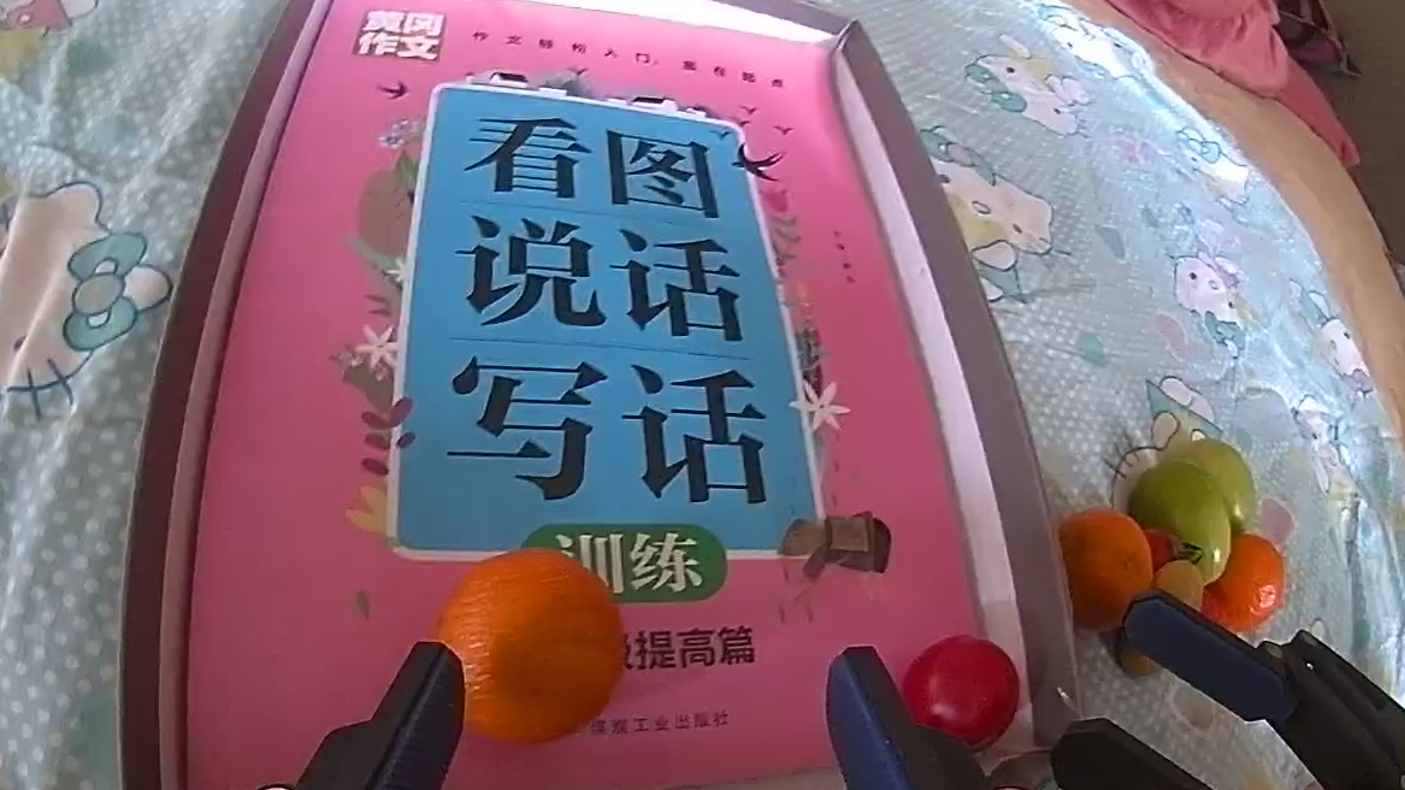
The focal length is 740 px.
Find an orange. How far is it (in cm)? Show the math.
Position in the image: (530, 649)
Opposite edges: (504, 555), (564, 736)
Size in pixels = √((564 − 504)² + (736 − 555)²) = 191 px
True size ≈ 3.8 cm
Distance = focal length × true size / size in pixels = 740 × 3.8 / 191 = 14.7 cm
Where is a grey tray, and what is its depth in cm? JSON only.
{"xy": [177, 414], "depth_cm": 14.2}
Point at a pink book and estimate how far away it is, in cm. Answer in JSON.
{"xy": [608, 318], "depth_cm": 20.4}
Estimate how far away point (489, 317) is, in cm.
19.3
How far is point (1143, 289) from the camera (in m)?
0.33
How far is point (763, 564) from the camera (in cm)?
19.0
